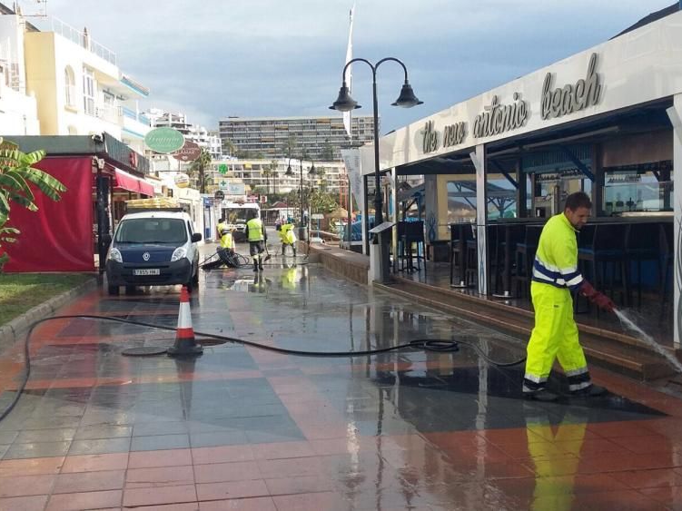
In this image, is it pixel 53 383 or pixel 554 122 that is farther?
pixel 554 122

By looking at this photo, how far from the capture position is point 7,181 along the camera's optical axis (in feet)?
52.9

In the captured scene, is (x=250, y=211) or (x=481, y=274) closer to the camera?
(x=481, y=274)

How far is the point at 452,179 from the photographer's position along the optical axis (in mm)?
24541

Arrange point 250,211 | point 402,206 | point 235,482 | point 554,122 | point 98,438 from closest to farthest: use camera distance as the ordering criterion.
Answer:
1. point 235,482
2. point 98,438
3. point 554,122
4. point 402,206
5. point 250,211

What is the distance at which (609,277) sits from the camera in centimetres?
1145

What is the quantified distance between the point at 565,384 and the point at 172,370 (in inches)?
161

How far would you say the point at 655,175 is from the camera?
539 inches

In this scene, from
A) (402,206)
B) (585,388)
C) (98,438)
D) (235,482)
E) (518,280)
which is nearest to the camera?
(235,482)

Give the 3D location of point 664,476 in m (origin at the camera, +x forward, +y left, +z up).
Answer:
(4.99, -2.07, -1.41)

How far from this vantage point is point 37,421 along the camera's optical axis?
250 inches

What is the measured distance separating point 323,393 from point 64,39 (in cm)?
3520

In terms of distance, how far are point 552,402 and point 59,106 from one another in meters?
34.7

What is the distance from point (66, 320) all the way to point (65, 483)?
8000mm

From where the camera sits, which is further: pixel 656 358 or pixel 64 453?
pixel 656 358

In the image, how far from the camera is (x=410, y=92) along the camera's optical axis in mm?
17502

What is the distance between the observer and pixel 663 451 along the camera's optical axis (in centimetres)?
547

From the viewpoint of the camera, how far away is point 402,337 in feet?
34.8

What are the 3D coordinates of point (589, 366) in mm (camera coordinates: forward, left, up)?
(8253, -2643, -1178)

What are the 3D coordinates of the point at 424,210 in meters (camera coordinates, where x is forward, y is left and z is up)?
(25.83, -2.79, 1.52)

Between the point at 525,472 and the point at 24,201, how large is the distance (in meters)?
15.2

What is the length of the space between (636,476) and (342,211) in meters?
49.7

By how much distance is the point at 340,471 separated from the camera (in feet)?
16.8
